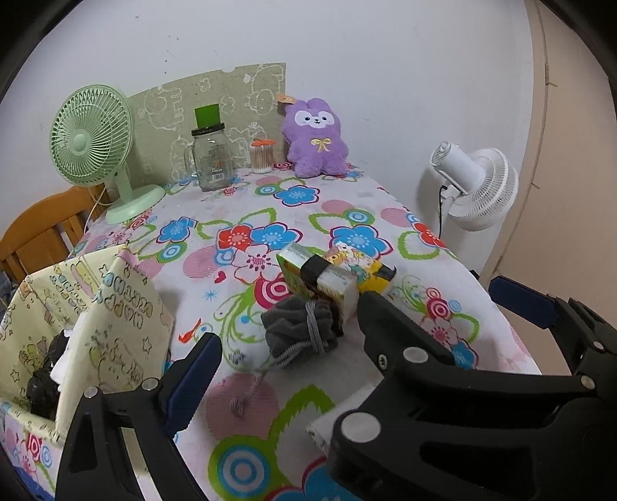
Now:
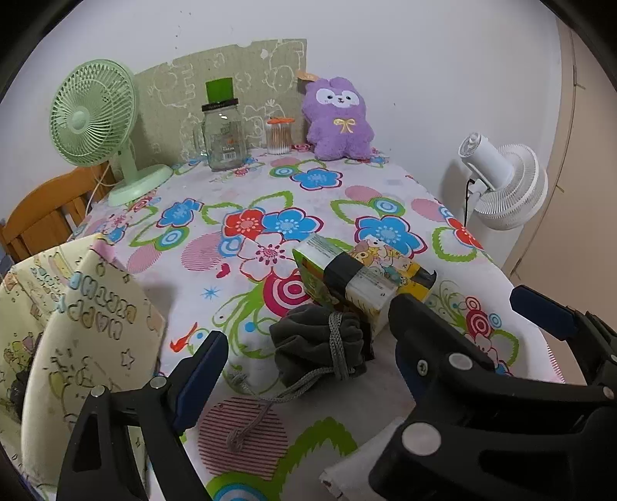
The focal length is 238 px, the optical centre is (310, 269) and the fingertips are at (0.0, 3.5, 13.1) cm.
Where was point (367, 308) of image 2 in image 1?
[334, 294]
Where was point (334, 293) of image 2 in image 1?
[310, 287]
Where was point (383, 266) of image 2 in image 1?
[350, 265]
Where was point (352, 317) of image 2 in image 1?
[323, 302]
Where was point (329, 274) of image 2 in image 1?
[305, 272]
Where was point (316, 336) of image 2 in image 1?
[296, 318]
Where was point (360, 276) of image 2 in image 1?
[328, 271]
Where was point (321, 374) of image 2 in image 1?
[301, 347]
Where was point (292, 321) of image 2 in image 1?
[277, 309]
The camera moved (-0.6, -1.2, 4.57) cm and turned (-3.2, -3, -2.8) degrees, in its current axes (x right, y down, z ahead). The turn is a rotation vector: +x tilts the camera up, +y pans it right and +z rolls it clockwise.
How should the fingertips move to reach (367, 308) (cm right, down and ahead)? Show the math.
In image 1: (334, 294)
Lens distortion: small
Corrected for the turn = (334, 294) rotated by (3.2, 3, 2.8) degrees = (346, 282)
Shift in y = 282 - 308 = -26 px
Pixels from centre = 282 - 269 = 13 px
Depth = (focal length * move down - pixels from centre * move ahead) / shift = (238 * (-1.2) - 13 * 4.57) / (-26) = (-285.6 - 59.41) / (-26) = -345.01 / (-26) = 13.3 cm
Right of the camera = (x - centre x) * depth / focal length = (367 - 310) * 13.3 / 238 = 3.2 cm
Down from the camera = (y - centre y) * depth / focal length = (308 - 269) * 13.3 / 238 = 2.2 cm
From the fingertips = (right, down, depth) - fingertips = (3.2, 2.2, 13.3) - (0.0, 3.5, 13.1) = (3.2, -1.3, 0.2) cm
Would closing now pinch that exact spot? maybe
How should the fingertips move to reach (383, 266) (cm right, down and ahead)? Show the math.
In image 1: (350, 265)
Lens distortion: too large to triangulate
Depth by eye: about 17.9 cm
Right of the camera: about 5.7 cm
Down from the camera: about -0.3 cm
From the fingertips = (right, down, depth) - fingertips = (5.7, -0.3, 17.9) - (0.0, 3.5, 13.1) = (5.7, -3.8, 4.8) cm
Would closing now pinch that exact spot? no
